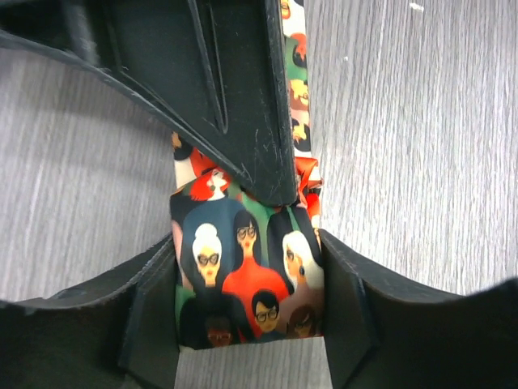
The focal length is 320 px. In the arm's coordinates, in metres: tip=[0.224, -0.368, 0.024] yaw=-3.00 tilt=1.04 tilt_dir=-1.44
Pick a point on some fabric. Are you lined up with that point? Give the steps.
Fabric: at (251, 279)
Spot straight below the gripper: (252, 235)
Gap right in the image ≈ 0.000 m
Gap up in the image ≈ -0.017 m
Image right, in the arm's axes = (cos(yaw), sin(yaw)) = (cos(-3.00), sin(-3.00)) = (-0.990, -0.141)
Image up, in the arm's axes = (-sin(yaw), cos(yaw)) = (0.141, -0.990)
Move = gap right * image right + gap up * image up = 0.000 * (-0.990, -0.141) + (-0.017) * (0.141, -0.990) = (-0.002, 0.017) m
New position = tip + move = (0.224, -0.368) + (-0.002, 0.017) = (0.222, -0.351) m
Distance to move = sqrt((-0.002)^2 + 0.017^2) = 0.017 m
Lined up (within 0.02 m)? 0.017 < 0.02, so yes
